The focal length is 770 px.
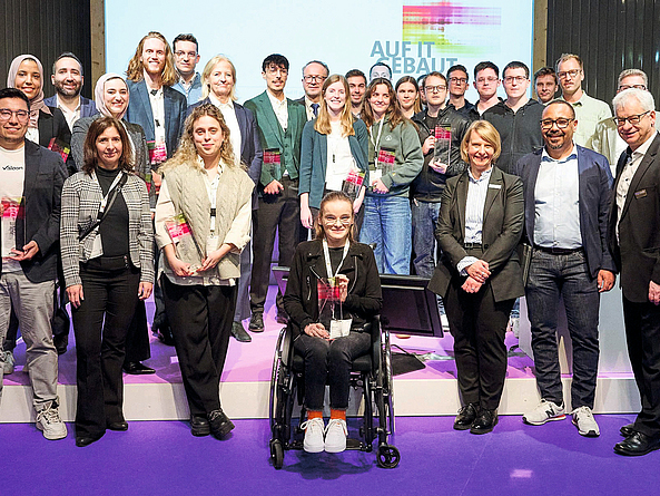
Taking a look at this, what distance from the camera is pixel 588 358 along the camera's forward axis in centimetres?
377

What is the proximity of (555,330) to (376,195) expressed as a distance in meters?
1.40

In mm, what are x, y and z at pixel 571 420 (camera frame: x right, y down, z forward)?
(1216, 869, 3891)

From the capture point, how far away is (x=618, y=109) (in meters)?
3.48

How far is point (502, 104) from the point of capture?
4.85 m

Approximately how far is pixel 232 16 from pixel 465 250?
4610 millimetres

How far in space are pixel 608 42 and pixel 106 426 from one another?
22.9 feet

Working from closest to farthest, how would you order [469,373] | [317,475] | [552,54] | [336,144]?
1. [317,475]
2. [469,373]
3. [336,144]
4. [552,54]

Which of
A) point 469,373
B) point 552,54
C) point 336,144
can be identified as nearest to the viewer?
point 469,373

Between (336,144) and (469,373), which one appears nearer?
(469,373)

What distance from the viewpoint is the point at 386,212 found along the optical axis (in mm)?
4707

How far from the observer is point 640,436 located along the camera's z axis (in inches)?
138

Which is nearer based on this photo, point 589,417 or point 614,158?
point 589,417

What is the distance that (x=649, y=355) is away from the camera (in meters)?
3.51

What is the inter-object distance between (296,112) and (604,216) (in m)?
2.10

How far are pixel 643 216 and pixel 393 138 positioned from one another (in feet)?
5.63

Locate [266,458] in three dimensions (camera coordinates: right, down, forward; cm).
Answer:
(-28, 93, 340)

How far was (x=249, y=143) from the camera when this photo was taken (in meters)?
4.60

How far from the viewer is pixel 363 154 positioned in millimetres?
4631

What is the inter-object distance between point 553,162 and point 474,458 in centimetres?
145

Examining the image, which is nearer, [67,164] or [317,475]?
[317,475]

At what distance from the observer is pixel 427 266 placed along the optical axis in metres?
4.96

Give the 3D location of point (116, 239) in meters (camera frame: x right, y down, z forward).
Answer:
(-0.98, -0.04, 3.52)
